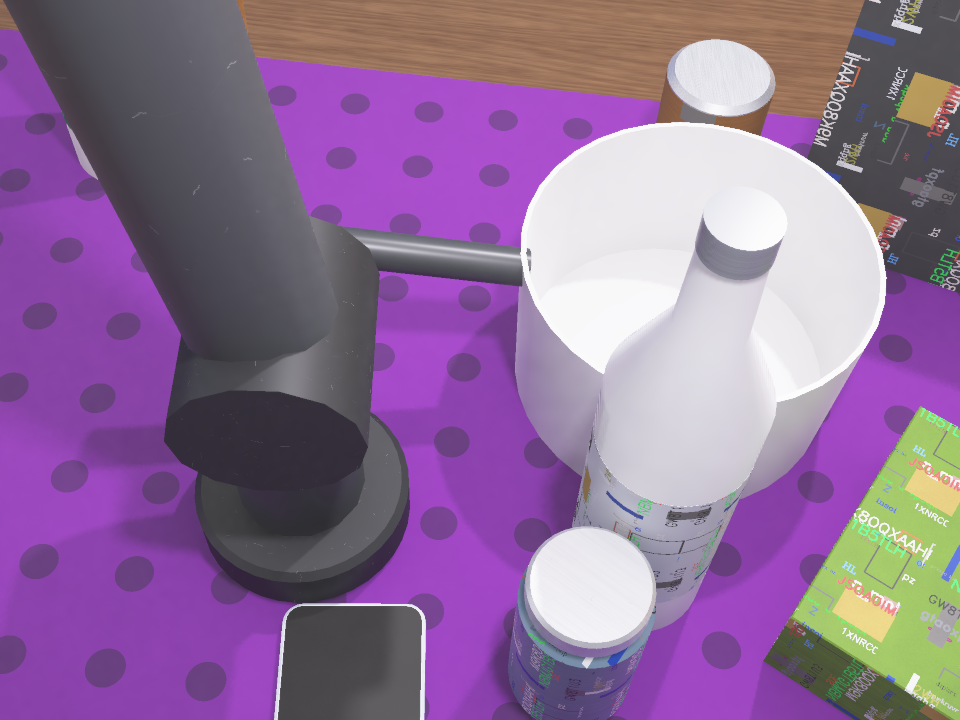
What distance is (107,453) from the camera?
2.337ft

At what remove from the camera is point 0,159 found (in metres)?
0.839

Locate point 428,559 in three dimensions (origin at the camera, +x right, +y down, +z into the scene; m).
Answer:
(-0.029, 0.112, 0.681)

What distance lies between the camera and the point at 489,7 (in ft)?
7.754

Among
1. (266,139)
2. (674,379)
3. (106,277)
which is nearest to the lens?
(266,139)

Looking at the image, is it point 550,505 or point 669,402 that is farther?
point 550,505

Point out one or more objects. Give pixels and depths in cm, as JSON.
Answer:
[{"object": "bottle", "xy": [688, 405], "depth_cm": 49.0}]

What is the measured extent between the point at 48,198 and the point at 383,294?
9.57 inches

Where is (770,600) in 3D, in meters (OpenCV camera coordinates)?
(0.162, 0.134, 0.673)

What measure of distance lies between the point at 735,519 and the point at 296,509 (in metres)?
0.255

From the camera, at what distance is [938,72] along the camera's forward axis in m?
0.675

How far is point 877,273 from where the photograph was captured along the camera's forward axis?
2.174 ft

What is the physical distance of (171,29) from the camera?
37.1cm

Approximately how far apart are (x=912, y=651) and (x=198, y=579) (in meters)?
0.377

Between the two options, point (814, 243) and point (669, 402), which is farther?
point (814, 243)

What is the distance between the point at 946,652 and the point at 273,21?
2003 mm

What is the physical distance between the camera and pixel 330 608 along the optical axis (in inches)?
25.74

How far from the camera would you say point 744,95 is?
72.3cm
